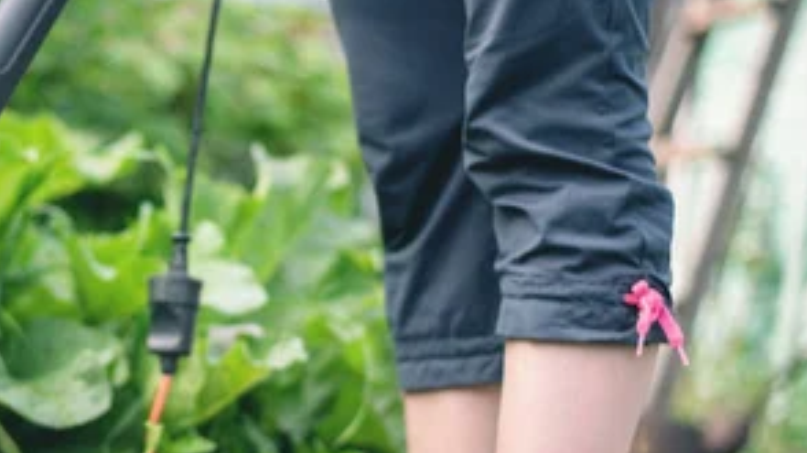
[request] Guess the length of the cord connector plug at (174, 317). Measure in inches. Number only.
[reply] 3.1
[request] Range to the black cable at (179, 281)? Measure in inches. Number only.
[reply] 56.9
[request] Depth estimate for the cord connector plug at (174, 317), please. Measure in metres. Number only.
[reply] 1.444
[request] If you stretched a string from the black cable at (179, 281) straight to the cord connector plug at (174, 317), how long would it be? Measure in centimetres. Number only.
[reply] 2.5
